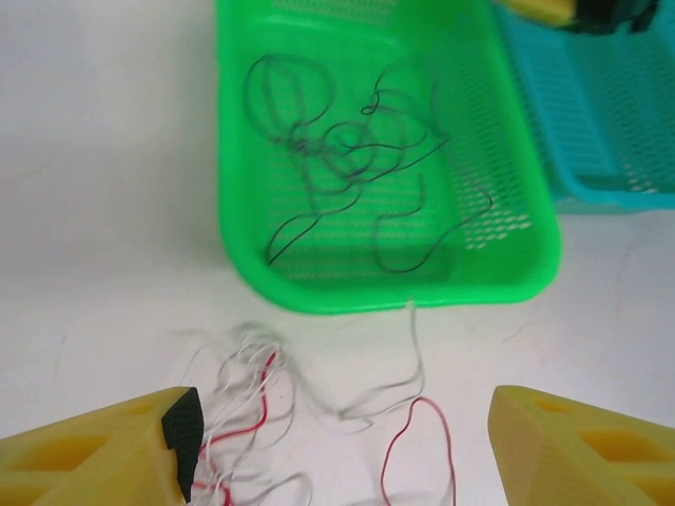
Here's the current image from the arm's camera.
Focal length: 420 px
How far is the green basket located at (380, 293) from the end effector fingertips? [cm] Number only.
17.2
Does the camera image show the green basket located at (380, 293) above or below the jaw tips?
above
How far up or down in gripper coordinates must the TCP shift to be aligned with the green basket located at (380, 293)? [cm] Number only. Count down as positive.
6.6
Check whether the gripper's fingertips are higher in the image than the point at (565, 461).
yes
